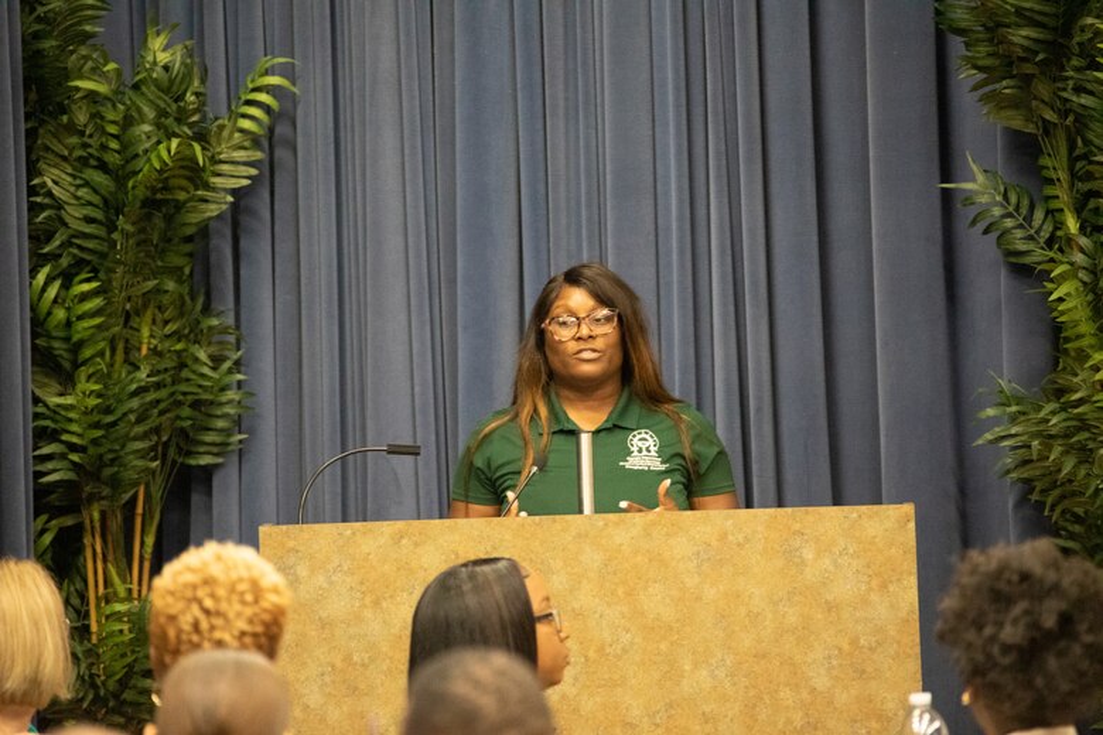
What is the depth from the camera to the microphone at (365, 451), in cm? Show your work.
Edge pixels: (297, 517), (420, 446)
Real size across the line of sight ~ 40.5 cm
Apparent size = sqrt((420 - 297)**2 + (517 - 446)**2) = 142 px
Focal length ~ 2950 px
Depth = focal length * real size / apparent size = 2950 * 40.5 / 142 = 841.4 cm
